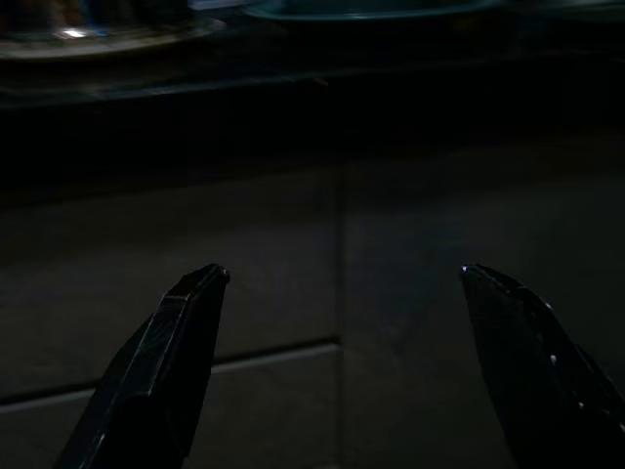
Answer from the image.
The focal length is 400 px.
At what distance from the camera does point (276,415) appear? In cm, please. 44.7
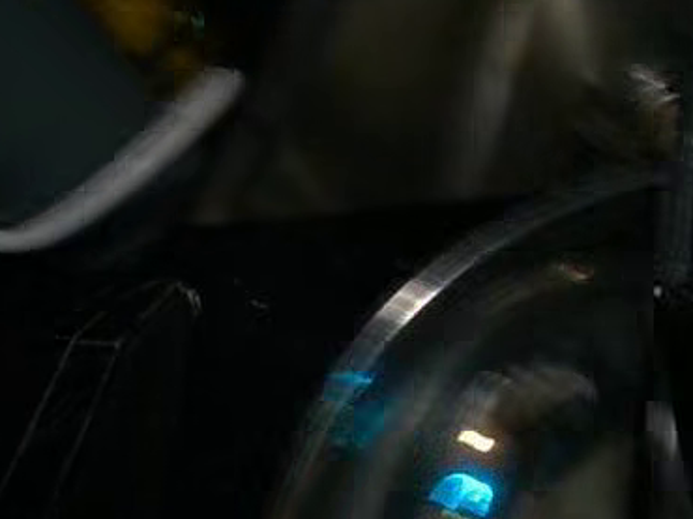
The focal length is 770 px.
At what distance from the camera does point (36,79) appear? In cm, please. 35.6
